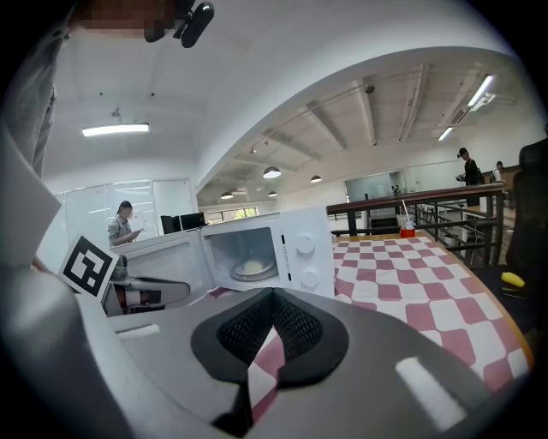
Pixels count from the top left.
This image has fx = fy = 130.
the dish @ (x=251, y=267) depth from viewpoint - 0.45 meters
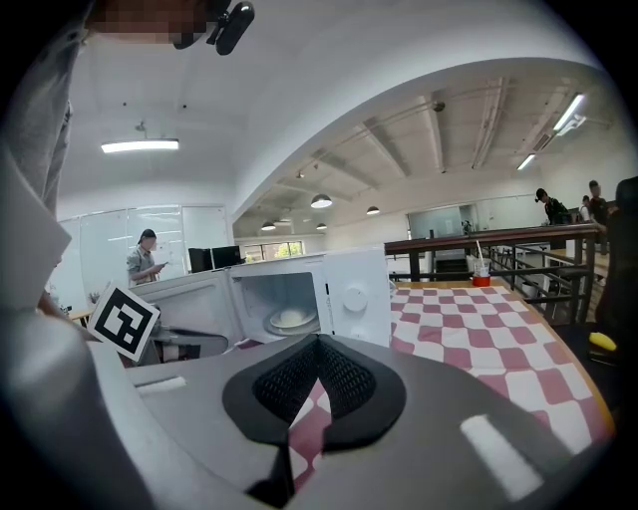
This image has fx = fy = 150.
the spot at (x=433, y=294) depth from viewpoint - 0.56 meters
